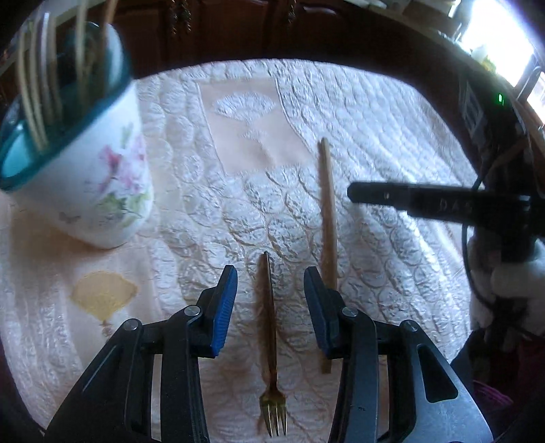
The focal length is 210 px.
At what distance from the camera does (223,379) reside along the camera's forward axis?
0.364ft

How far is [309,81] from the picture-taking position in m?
0.242

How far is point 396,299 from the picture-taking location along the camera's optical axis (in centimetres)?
15.4

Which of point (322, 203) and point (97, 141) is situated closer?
point (97, 141)

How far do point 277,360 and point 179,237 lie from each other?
0.116 meters

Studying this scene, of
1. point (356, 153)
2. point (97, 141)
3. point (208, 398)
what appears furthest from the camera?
point (356, 153)

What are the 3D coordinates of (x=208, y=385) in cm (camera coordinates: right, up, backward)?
(-4.1, -10.8, -10.6)

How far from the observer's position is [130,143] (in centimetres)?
10.0

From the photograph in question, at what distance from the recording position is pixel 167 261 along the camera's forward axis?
14.4 cm

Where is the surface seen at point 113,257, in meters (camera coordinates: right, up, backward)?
(-0.131, -0.028, -0.139)

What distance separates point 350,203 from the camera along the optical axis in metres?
0.193

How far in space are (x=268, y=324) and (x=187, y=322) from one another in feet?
0.253

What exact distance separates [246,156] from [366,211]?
0.129 m

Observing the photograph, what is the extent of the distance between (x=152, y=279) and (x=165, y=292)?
0.59 inches

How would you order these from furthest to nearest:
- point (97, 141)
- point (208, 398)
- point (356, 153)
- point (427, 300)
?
point (356, 153) → point (427, 300) → point (208, 398) → point (97, 141)

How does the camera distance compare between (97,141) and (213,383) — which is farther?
(213,383)

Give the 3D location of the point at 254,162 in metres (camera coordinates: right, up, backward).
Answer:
(-0.014, 0.057, -0.192)

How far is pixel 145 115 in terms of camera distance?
180 millimetres

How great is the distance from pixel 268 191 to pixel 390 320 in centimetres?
15.7

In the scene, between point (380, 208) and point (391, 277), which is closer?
point (391, 277)

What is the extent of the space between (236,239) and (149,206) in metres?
0.082

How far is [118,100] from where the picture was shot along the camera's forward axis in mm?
71

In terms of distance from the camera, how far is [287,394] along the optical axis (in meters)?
0.111
